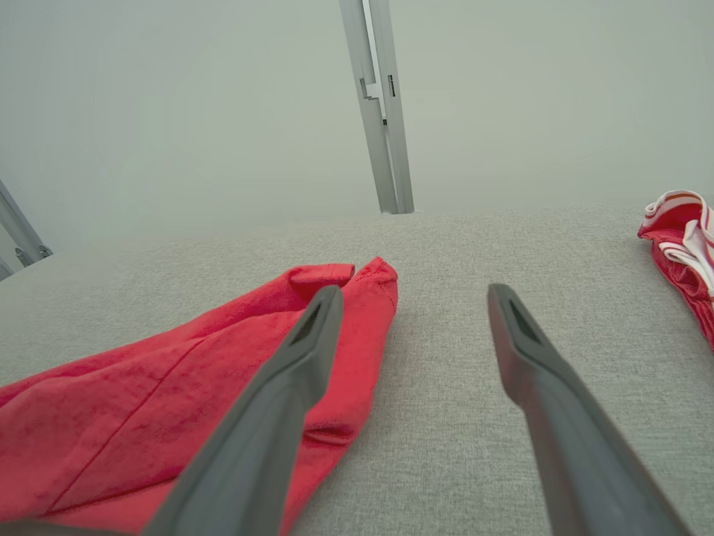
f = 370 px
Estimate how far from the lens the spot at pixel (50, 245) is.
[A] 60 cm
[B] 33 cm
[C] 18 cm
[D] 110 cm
D
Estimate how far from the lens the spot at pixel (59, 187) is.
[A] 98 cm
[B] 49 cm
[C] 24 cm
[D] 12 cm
A
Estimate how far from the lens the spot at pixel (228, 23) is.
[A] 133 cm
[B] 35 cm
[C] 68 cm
C
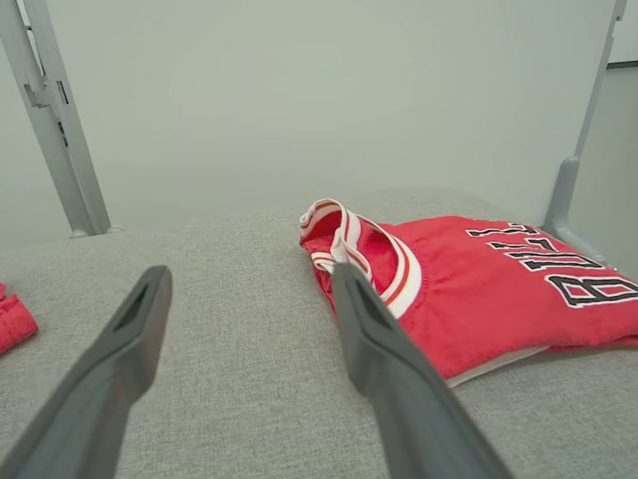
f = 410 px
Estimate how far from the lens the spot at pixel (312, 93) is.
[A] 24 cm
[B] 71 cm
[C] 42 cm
B
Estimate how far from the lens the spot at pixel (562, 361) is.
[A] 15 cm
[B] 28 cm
B
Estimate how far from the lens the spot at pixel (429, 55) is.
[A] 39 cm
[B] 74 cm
B
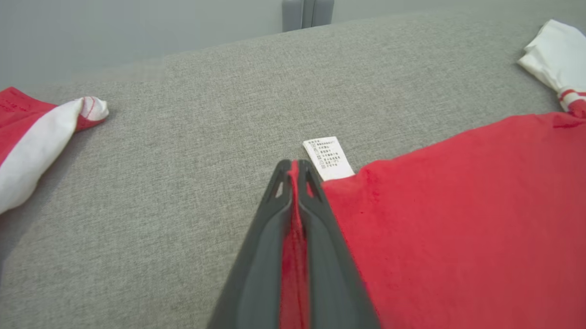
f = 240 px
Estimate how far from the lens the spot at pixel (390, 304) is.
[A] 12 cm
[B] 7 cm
A
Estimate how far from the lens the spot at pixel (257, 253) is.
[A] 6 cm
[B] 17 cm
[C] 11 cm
A
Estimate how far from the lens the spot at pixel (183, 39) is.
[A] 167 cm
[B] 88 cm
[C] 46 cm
C
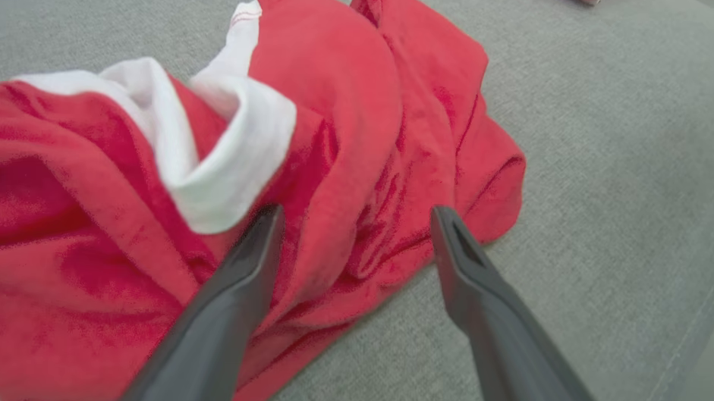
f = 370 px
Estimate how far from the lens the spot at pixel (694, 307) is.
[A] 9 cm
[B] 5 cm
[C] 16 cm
C
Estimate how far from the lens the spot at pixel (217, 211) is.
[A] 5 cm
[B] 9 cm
B
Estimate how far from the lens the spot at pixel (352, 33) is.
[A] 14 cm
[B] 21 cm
A
